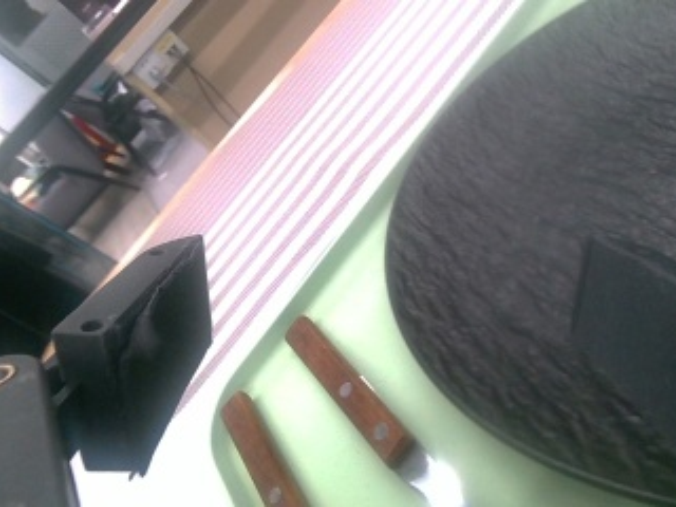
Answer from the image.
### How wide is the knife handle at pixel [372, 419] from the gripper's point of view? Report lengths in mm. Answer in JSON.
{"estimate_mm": 14}

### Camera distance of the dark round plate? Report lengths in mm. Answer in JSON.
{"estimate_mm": 176}

